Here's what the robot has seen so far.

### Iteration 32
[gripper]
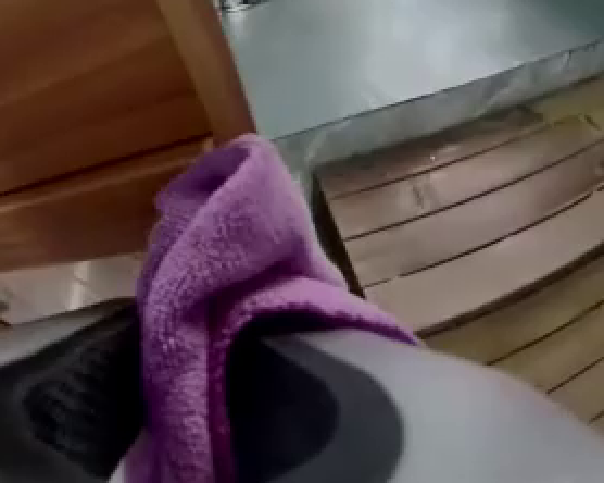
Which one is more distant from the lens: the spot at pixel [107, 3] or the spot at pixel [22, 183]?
the spot at pixel [22, 183]
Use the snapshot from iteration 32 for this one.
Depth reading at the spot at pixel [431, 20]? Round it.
~79 centimeters

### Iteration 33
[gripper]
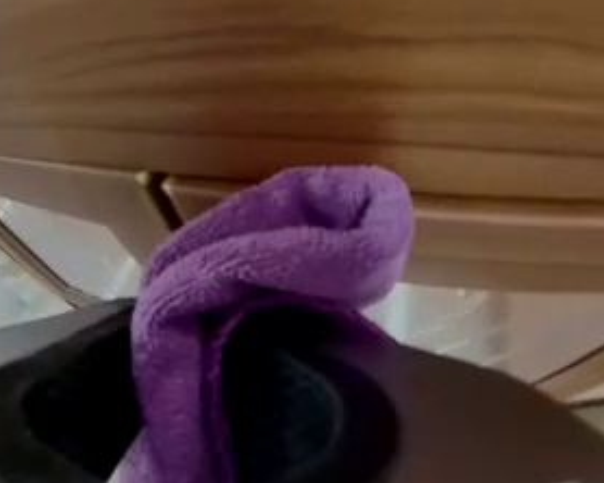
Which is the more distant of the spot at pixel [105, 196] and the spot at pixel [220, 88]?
the spot at pixel [105, 196]
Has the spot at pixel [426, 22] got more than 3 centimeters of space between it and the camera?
yep
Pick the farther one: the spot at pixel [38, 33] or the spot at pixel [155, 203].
the spot at pixel [155, 203]

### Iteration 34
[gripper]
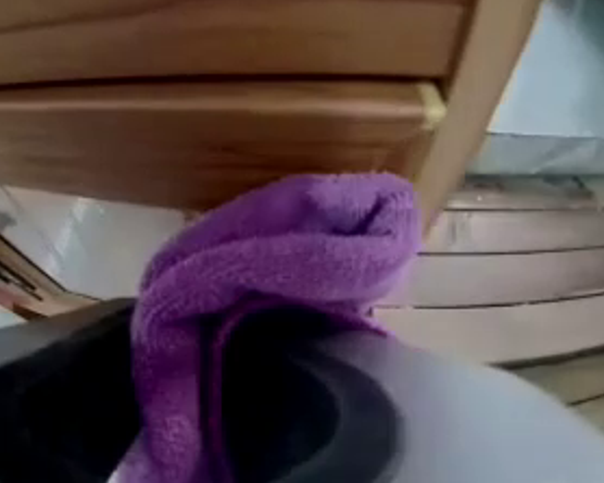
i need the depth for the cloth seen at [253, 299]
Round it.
~9 centimeters
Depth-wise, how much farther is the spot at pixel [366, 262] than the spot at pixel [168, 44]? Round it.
~3 centimeters
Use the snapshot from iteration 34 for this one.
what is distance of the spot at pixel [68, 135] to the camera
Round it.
~7 centimeters

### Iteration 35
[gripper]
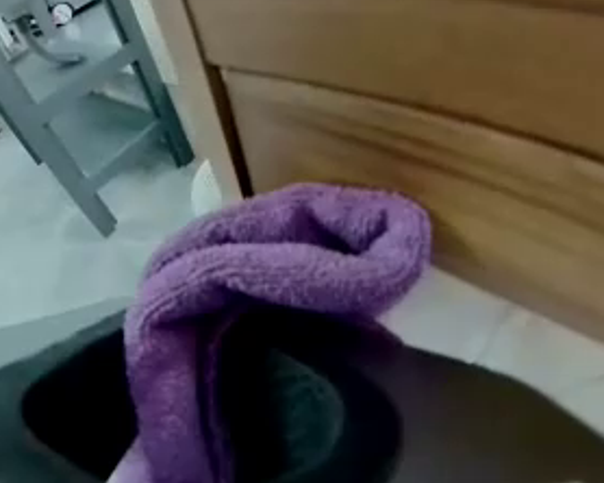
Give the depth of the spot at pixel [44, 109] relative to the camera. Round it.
~53 centimeters
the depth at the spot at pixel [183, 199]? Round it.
~95 centimeters
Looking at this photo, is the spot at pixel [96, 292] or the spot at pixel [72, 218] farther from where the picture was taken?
the spot at pixel [72, 218]

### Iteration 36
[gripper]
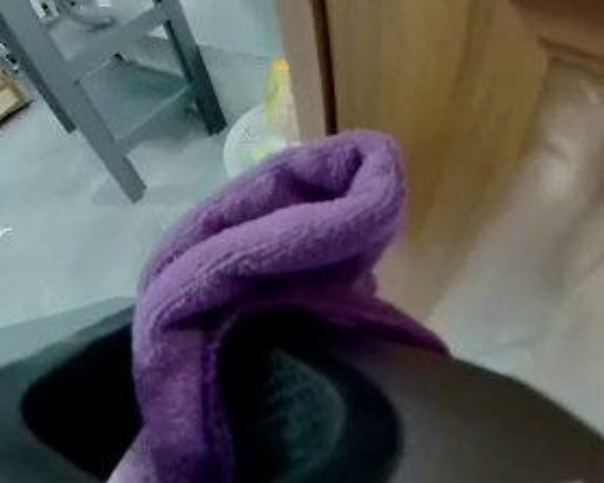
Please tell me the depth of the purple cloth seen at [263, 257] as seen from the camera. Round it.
~8 centimeters
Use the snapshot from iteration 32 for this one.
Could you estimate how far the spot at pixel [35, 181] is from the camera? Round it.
~9 centimeters
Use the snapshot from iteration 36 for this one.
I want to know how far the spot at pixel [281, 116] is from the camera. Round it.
~63 centimeters
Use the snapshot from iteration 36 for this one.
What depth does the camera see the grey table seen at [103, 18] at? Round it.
~65 centimeters
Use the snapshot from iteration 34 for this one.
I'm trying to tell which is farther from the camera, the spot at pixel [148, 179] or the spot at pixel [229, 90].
the spot at pixel [148, 179]
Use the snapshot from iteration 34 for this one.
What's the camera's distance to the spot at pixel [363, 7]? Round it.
~6 centimeters
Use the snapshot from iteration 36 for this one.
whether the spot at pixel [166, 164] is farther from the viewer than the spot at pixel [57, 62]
yep
